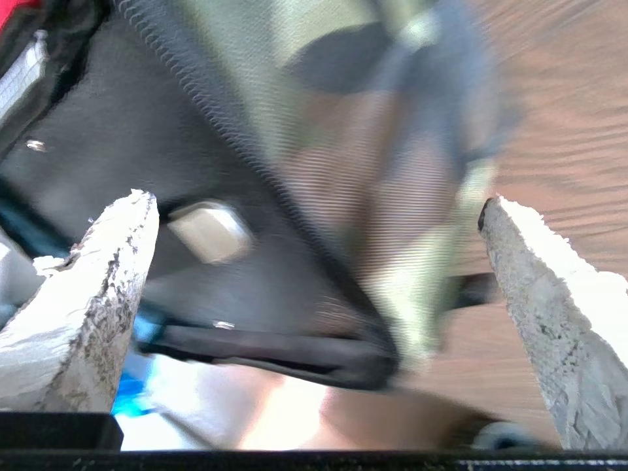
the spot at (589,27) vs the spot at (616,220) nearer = spot at (589,27)
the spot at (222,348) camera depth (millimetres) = 301
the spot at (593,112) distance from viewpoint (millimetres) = 235
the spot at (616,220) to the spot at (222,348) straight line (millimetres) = 272
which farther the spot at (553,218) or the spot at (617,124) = spot at (553,218)
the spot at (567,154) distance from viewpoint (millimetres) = 257
